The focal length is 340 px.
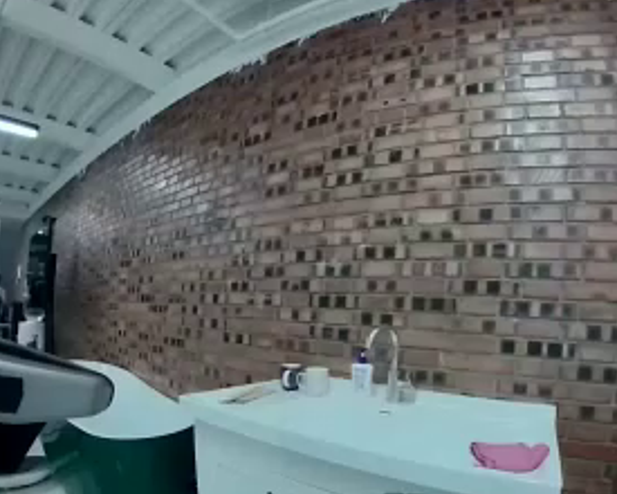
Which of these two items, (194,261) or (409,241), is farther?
(194,261)

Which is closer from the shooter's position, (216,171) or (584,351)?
(584,351)

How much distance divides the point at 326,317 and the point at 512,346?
68.9cm

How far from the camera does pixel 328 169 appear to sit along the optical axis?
1.411 m

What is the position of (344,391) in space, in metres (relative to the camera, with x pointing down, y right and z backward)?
(0.501, 0.109, -1.111)

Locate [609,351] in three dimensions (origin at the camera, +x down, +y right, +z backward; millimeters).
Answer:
(263, 837, -674)

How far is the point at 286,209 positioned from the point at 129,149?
186.1 centimetres

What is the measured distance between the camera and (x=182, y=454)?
1434mm

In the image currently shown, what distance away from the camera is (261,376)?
1.427 metres

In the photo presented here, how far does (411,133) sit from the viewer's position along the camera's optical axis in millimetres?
1220

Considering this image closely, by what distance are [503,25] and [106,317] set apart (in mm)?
2896

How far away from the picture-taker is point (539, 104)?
37.75 inches

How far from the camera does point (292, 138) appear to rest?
1577 mm

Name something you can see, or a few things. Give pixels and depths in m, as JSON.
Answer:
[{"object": "pink cloth", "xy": [508, 454], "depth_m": 0.510}]

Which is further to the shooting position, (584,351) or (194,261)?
(194,261)

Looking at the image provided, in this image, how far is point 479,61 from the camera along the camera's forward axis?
1126mm

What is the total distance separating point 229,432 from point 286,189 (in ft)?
3.308

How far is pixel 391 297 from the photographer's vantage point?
3.716 feet
